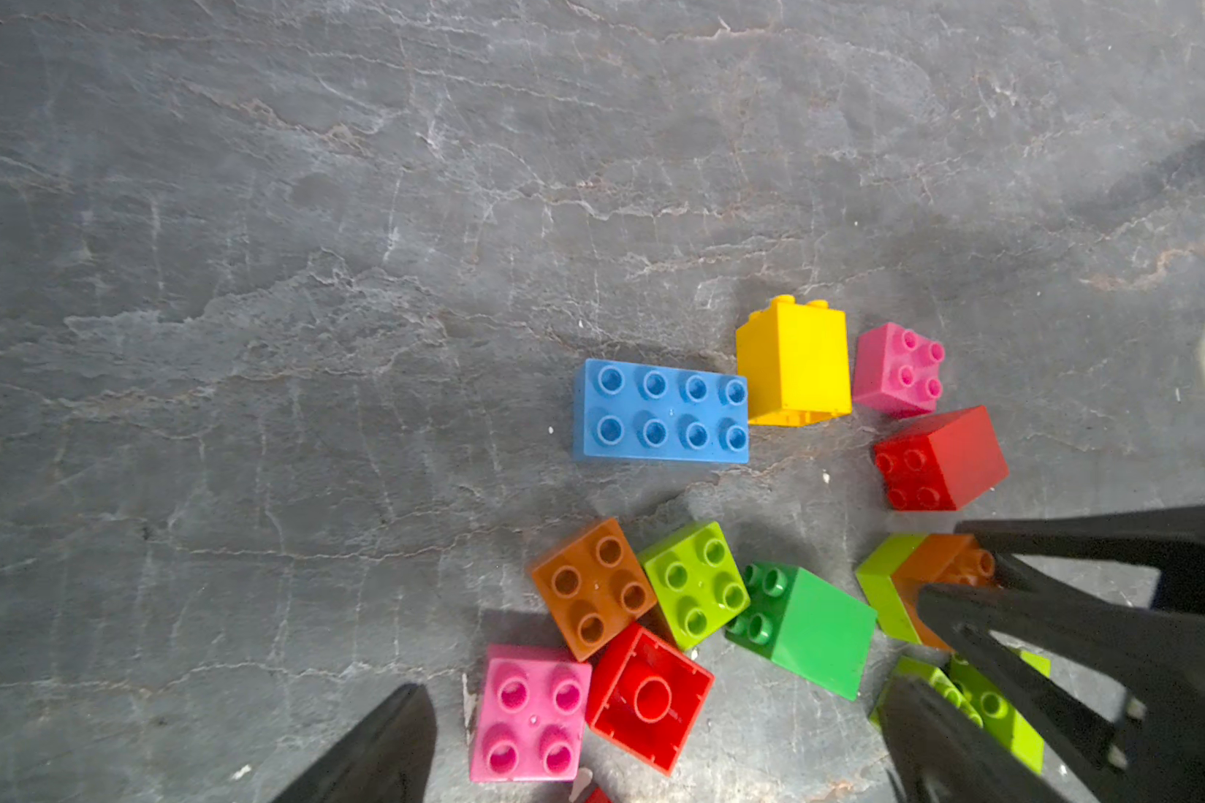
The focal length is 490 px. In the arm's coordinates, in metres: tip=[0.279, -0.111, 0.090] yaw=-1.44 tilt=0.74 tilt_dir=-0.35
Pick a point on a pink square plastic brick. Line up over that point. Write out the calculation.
Pink square plastic brick: pixel (530, 713)
Going straight down, the gripper lands at: (575, 641)
Error right in the picture ≈ -0.013 m
Error up in the picture ≈ -0.019 m
Picture right, in the arm's axes = (cos(yaw), sin(yaw)) = (cos(-1.44), sin(-1.44)) = (0.130, -0.991)
Picture up, in the arm's axes = (-sin(yaw), cos(yaw)) = (0.991, 0.130)
Move = error right * picture right + error up * picture up = -0.013 * (0.130, -0.991) + (-0.019) * (0.991, 0.130) = (-0.021, 0.010) m
Target = tip + move = (0.279, -0.111) + (-0.021, 0.010) = (0.258, -0.101) m
Length of the move = sqrt((-0.021)^2 + 0.010^2) = 0.023 m
Already lined up (within 0.02 m)? 0.023 >= 0.02, so no
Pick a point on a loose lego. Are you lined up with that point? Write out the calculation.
Loose lego: pixel (696, 583)
Going straight down, the gripper lands at: (575, 641)
Error right in the picture ≈ 0.043 m
Error up in the picture ≈ 0.013 m
Picture right, in the arm's axes = (cos(yaw), sin(yaw)) = (cos(-1.44), sin(-1.44)) = (0.130, -0.991)
Picture up, in the arm's axes = (-sin(yaw), cos(yaw)) = (0.991, 0.130)
Move = error right * picture right + error up * picture up = 0.043 * (0.130, -0.991) + 0.013 * (0.991, 0.130) = (0.018, -0.041) m
Target = tip + move = (0.279, -0.111) + (0.018, -0.041) = (0.297, -0.152) m
Length of the move = sqrt(0.018^2 + (-0.041)^2) = 0.045 m
Lined up (within 0.02 m)? 0.045 >= 0.02, so no
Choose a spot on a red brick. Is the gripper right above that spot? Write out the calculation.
Red brick: pixel (650, 698)
Going straight down, the gripper lands at: (575, 641)
Error right in the picture ≈ 0.026 m
Error up in the picture ≈ -0.020 m
Picture right, in the arm's axes = (cos(yaw), sin(yaw)) = (cos(-1.44), sin(-1.44)) = (0.130, -0.991)
Picture up, in the arm's axes = (-sin(yaw), cos(yaw)) = (0.991, 0.130)
Move = error right * picture right + error up * picture up = 0.026 * (0.130, -0.991) + (-0.020) * (0.991, 0.130) = (-0.016, -0.028) m
Target = tip + move = (0.279, -0.111) + (-0.016, -0.028) = (0.263, -0.139) m
Length of the move = sqrt((-0.016)^2 + (-0.028)^2) = 0.032 m
Lined up (within 0.02 m)? 0.032 >= 0.02, so no
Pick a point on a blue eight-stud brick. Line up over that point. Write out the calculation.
Blue eight-stud brick: pixel (660, 412)
Going straight down, the gripper lands at: (575, 641)
Error right in the picture ≈ 0.028 m
Error up in the picture ≈ 0.070 m
Picture right, in the arm's axes = (cos(yaw), sin(yaw)) = (cos(-1.44), sin(-1.44)) = (0.130, -0.991)
Picture up, in the arm's axes = (-sin(yaw), cos(yaw)) = (0.991, 0.130)
Move = error right * picture right + error up * picture up = 0.028 * (0.130, -0.991) + 0.070 * (0.991, 0.130) = (0.073, -0.019) m
Target = tip + move = (0.279, -0.111) + (0.073, -0.019) = (0.352, -0.130) m
Length of the move = sqrt(0.073^2 + (-0.019)^2) = 0.075 m
Already lined up (within 0.02 m)? 0.075 >= 0.02, so no
